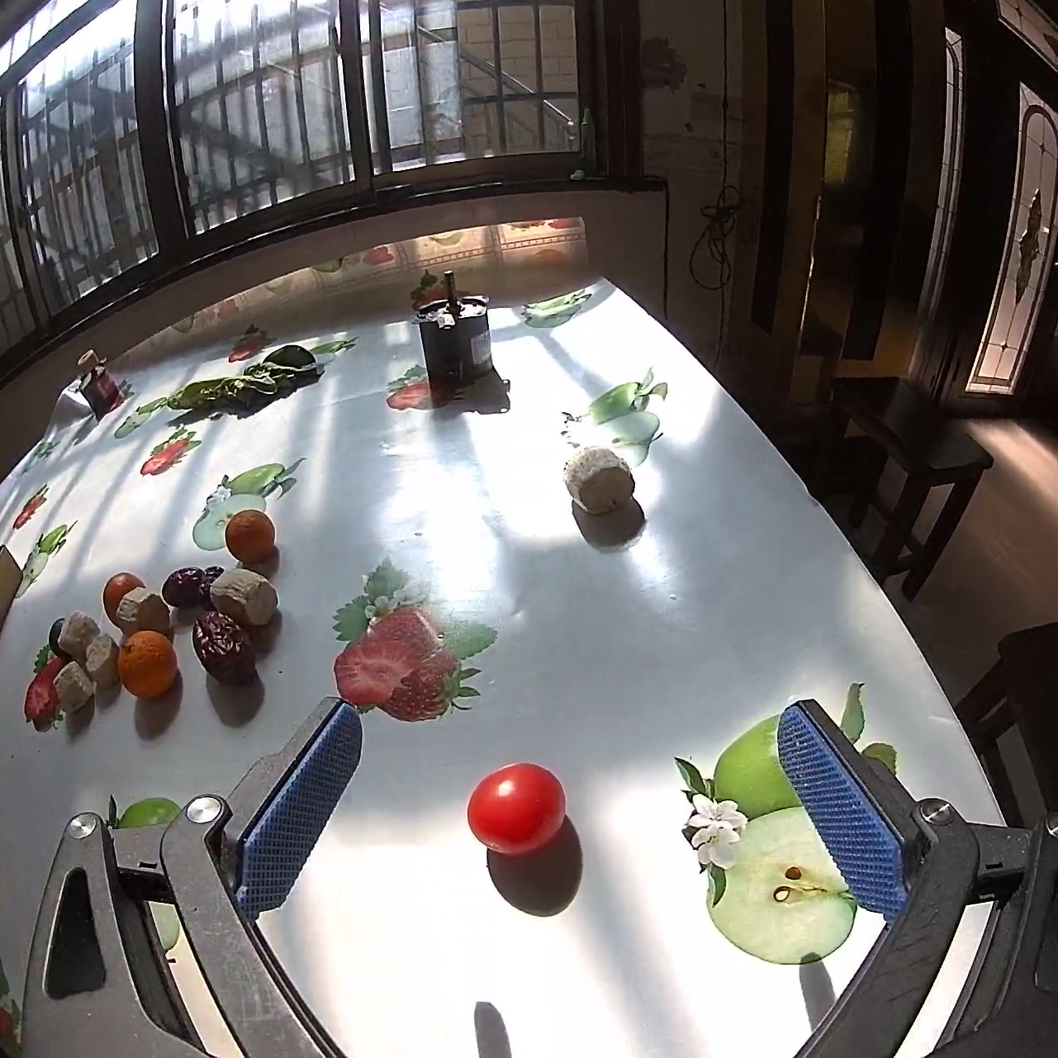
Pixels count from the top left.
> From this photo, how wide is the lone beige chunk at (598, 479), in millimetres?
Looks like 36 mm.
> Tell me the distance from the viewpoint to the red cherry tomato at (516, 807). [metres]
The camera is 0.138 m from the red cherry tomato at (516, 807).
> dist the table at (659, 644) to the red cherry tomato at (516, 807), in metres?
About 0.096 m apart.
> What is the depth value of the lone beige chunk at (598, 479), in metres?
Somewhere near 0.253 m.
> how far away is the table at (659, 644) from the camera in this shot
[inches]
It's 8.2 in away.
